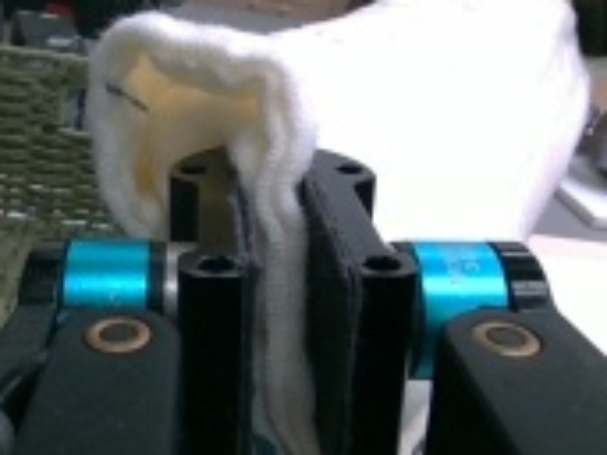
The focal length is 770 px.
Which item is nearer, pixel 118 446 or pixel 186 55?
pixel 118 446

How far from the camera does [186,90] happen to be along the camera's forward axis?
11.2 cm

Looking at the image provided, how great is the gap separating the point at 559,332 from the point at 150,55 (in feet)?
0.226

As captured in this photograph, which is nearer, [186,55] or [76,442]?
[76,442]

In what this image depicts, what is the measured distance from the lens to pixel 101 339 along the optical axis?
0.234 ft

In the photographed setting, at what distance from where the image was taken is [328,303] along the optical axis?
8.7 cm

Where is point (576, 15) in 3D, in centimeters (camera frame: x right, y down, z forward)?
(10.5, -8.3, 31.4)

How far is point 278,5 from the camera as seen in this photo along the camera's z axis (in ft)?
7.036

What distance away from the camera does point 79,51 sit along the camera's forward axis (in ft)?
5.569

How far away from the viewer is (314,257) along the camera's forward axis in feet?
0.305

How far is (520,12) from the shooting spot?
280mm

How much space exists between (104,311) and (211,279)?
0.012 metres

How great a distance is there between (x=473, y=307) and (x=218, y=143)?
0.045 m

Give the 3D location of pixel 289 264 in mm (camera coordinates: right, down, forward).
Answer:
(-2, 4, 96)

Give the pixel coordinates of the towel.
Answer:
(431, 90)

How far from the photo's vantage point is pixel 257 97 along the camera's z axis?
4.17 inches
